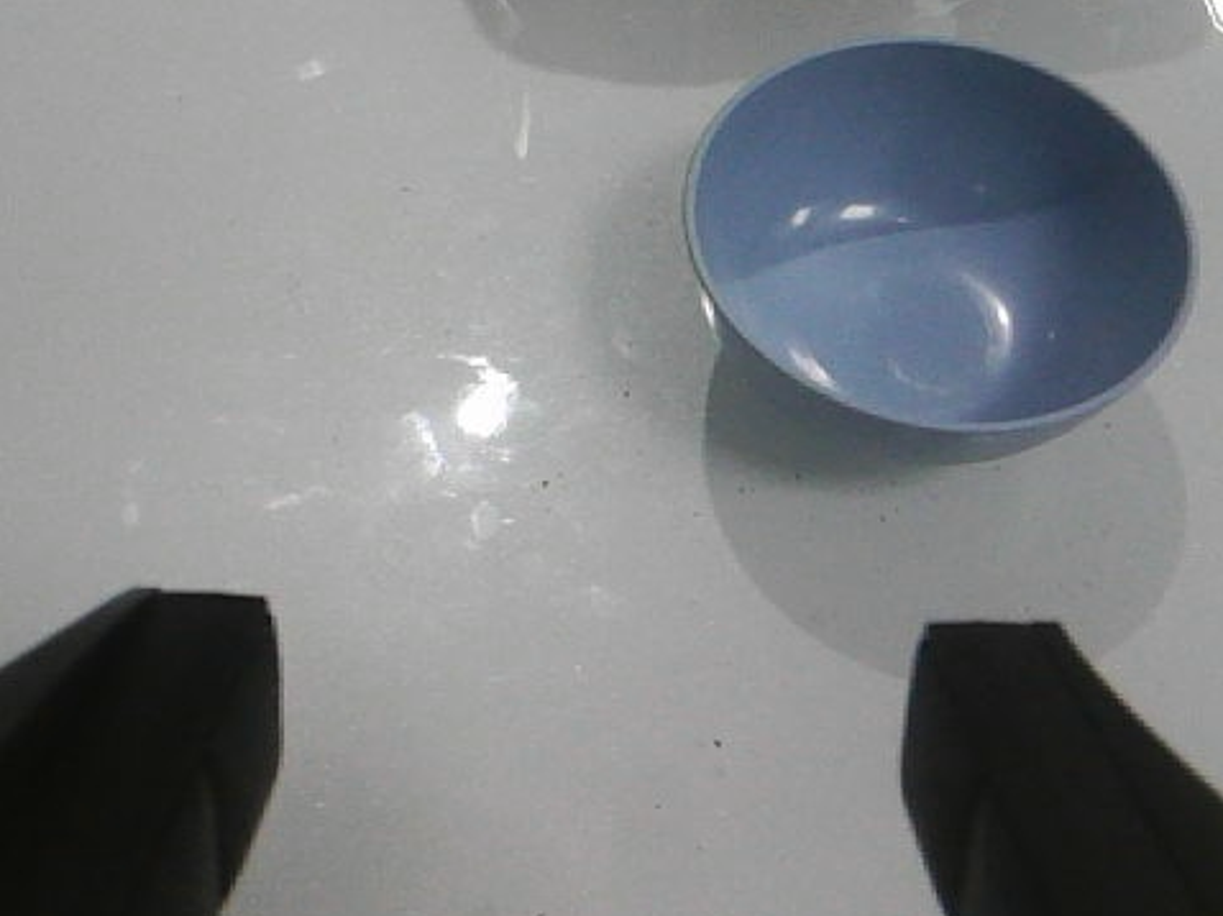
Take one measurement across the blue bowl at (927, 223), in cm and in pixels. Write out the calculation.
Real size ≈ 13.4 cm
Opposite edges: (702, 141), (1177, 331)
Size in pixels = √((1177 − 702)² + (331 − 141)²) = 512 px
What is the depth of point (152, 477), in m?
0.35
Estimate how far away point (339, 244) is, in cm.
39.8
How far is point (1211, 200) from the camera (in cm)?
41.6
